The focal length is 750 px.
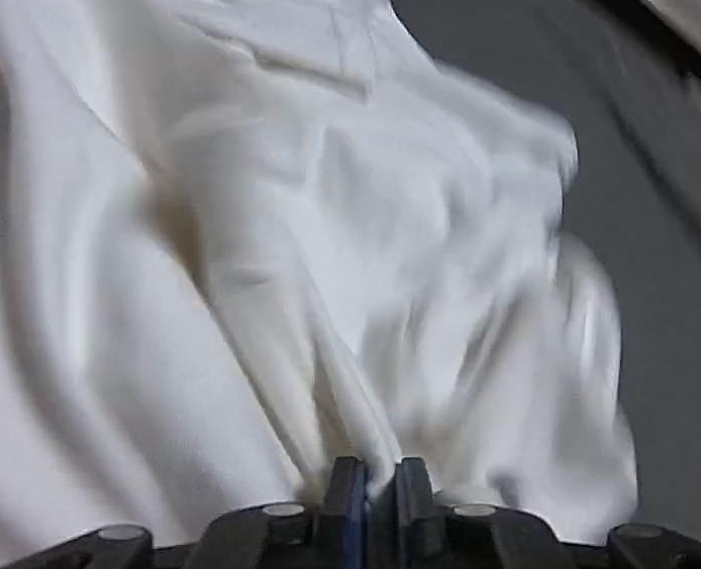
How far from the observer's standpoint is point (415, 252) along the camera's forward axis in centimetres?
23.1

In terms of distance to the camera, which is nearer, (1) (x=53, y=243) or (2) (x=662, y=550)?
(2) (x=662, y=550)

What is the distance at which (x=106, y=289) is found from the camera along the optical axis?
0.461 feet

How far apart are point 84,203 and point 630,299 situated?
0.253m

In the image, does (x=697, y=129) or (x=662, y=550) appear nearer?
(x=662, y=550)

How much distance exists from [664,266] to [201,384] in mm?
292

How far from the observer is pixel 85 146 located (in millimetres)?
157

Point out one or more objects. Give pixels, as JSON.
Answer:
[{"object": "white garment", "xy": [268, 164]}]

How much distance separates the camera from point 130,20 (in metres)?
0.215

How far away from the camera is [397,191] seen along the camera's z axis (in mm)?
245

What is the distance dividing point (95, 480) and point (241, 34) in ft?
0.572

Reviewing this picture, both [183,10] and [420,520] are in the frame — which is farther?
[183,10]

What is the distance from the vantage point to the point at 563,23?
50.8 centimetres

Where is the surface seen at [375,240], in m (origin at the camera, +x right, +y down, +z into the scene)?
(0.008, -0.013, 0.230)

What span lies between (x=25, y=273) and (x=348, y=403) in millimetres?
68

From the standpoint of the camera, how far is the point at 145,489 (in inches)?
4.90

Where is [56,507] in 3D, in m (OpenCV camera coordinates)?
(-0.052, 0.039, 0.121)

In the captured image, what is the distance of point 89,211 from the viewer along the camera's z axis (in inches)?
5.85
